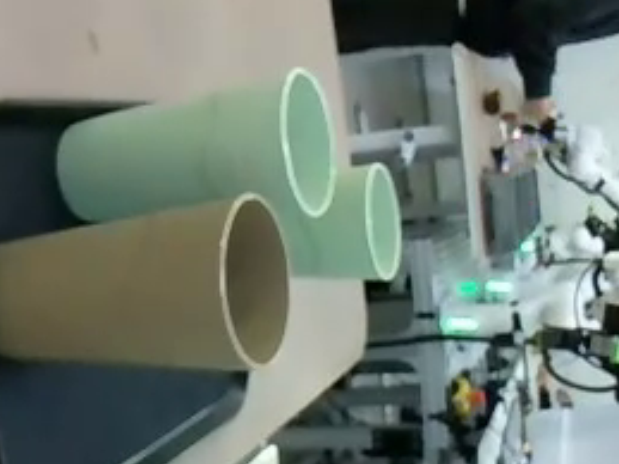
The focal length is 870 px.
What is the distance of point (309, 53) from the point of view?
3.378 ft

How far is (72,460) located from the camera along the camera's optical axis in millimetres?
522

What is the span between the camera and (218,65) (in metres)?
0.781

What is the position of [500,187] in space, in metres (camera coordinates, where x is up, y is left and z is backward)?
(0.134, -0.548, -2.467)

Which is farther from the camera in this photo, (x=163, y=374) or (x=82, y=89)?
(x=163, y=374)

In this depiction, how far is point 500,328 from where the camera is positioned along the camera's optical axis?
7.780ft

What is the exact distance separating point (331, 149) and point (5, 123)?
7.85 inches

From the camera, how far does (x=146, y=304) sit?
401mm

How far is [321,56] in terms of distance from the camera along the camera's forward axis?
106.7 centimetres

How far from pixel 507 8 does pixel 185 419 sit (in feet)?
6.014

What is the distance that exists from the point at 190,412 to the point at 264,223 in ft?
0.912

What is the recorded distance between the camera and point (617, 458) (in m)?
2.472

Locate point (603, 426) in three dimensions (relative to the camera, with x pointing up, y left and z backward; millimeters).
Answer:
(-575, -916, -2545)

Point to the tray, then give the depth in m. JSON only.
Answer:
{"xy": [106, 441], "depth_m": 0.559}

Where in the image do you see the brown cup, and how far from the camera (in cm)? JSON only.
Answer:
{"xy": [137, 281], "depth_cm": 40.3}

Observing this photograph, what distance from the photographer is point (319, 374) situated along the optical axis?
969 millimetres

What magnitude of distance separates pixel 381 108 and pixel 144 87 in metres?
3.881
